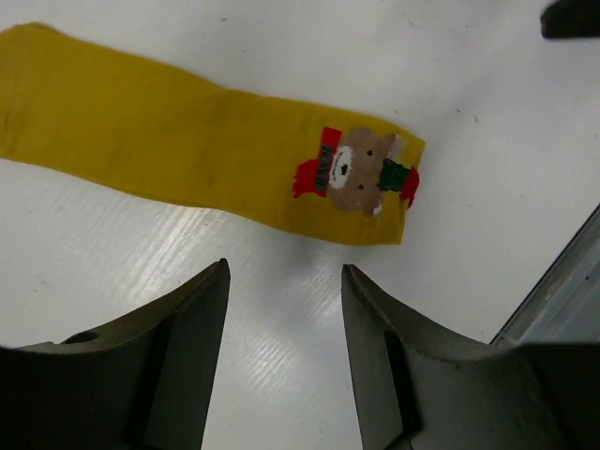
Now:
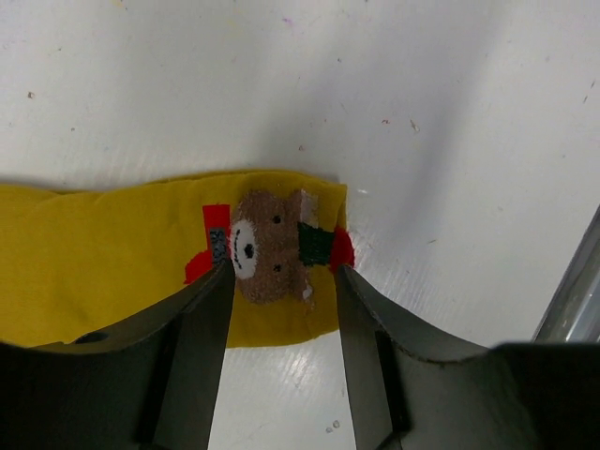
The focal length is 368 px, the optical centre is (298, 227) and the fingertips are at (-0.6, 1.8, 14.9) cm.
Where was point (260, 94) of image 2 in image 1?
[381, 67]
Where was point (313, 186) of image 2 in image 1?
[405, 134]
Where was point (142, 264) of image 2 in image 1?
[268, 156]
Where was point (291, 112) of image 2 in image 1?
[397, 85]
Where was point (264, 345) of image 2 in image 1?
[338, 241]
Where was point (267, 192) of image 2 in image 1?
[371, 131]
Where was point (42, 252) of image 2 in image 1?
[202, 125]
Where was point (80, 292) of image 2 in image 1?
[216, 162]
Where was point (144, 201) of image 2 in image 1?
[287, 110]
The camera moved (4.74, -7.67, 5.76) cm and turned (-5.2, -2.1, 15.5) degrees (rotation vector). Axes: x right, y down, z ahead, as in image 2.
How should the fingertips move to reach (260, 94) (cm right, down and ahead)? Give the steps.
In image 1: (381, 67)
Lens distortion: small
Corrected for the turn = (381, 67) rotated by (5.2, 2.1, -15.5) degrees = (346, 5)
Parallax in y = 5 - 94 = -89 px
Pixels from centre = 5 - 227 = -222 px
Depth = (focal length · move down - pixels from centre · move ahead) / parallax = (368 · (-7.67) - (-222) · 5.76) / (-89) = (-2822.56 - (-1278.72)) / (-89) = -1543.84 / (-89) = 17.3 cm
Right of the camera = (x - centre x) · depth / focal length = (260 - 298) · 17.3 / 368 = -1.8 cm
Down from the camera = (y - centre y) · depth / focal length = (94 - 227) · 17.3 / 368 = -6.3 cm
From the fingertips = (right, down, depth) - fingertips = (-1.8, -6.3, 17.3) - (-0.6, 1.8, 14.9) = (-1.2, -8.1, 2.4) cm
Between the fingers? no
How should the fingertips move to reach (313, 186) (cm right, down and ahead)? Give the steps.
In image 1: (405, 134)
Lens distortion: small
Corrected for the turn = (405, 134) rotated by (5.2, 2.1, -15.5) degrees = (389, 68)
Parallax in y = 68 - 186 = -118 px
Pixels from centre = 68 - 227 = -159 px
Depth = (focal length · move down - pixels from centre · move ahead) / parallax = (368 · (-7.67) - (-159) · 5.76) / (-118) = (-2822.56 - (-915.84)) / (-118) = -1906.72 / (-118) = 16.2 cm
Right of the camera = (x - centre x) · depth / focal length = (313 - 298) · 16.2 / 368 = 0.7 cm
Down from the camera = (y - centre y) · depth / focal length = (186 - 227) · 16.2 / 368 = -1.8 cm
From the fingertips = (right, down, depth) - fingertips = (0.7, -1.8, 16.2) - (-0.6, 1.8, 14.9) = (1.3, -3.6, 1.3) cm
Between the fingers? no
